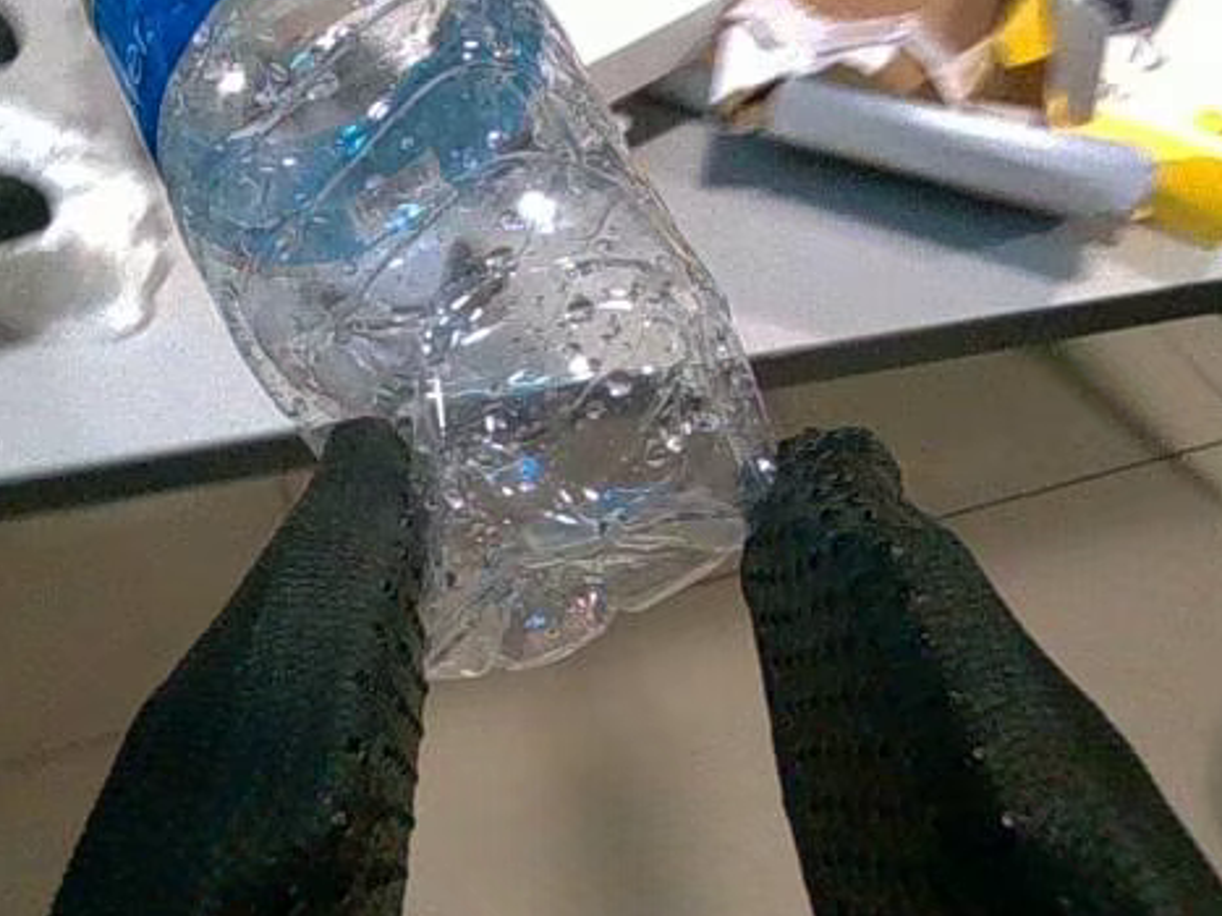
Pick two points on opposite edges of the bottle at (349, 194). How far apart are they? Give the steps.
Physical size ≈ 4.9 cm
Edge pixels: (205, 280), (577, 60)
Apparent size = √((577 - 205)² + (280 - 60)²) = 432 px
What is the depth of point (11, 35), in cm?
25.0
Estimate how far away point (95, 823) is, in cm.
6.1
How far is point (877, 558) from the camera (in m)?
0.075
